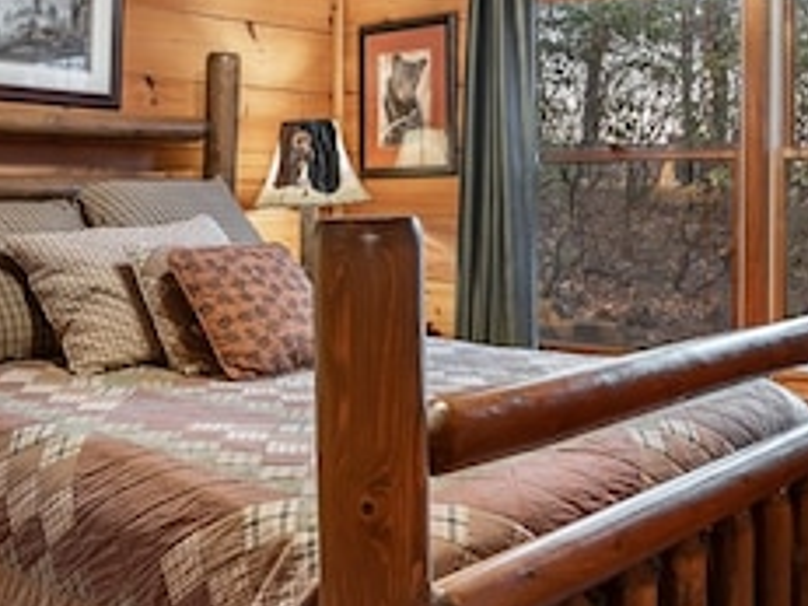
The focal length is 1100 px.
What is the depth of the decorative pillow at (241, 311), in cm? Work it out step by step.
Opposite edges: (173, 282), (312, 282)
Actual size ≈ 29.5 cm
Size in pixels = 312 − 173 = 139 px
Depth = focal length × actual size / size in pixels = 1100 × 29.5 / 139 = 233.5 cm
